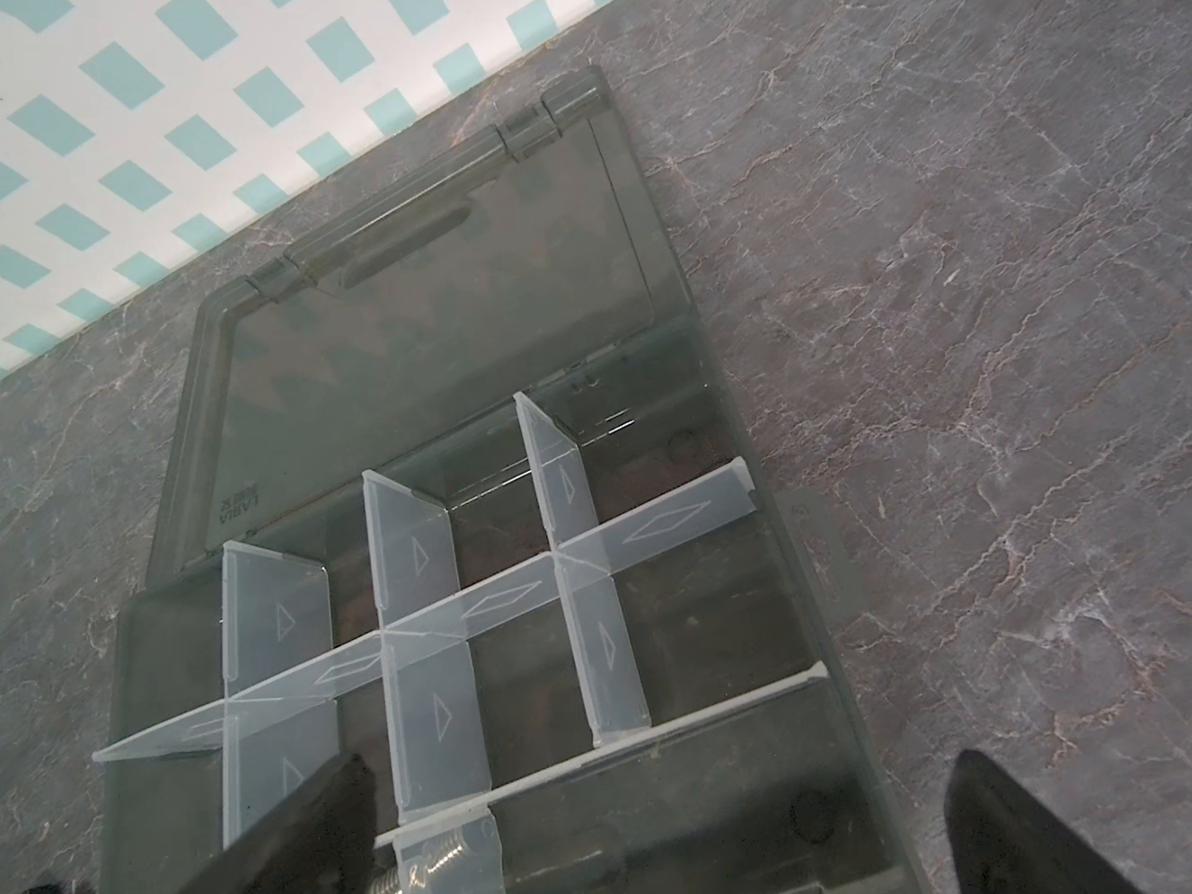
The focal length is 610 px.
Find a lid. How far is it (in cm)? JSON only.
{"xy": [504, 263], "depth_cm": 34.2}
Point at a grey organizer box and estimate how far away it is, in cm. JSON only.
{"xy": [605, 712], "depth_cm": 19.6}
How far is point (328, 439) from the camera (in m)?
0.342
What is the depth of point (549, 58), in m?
0.391
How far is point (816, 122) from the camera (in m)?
0.306
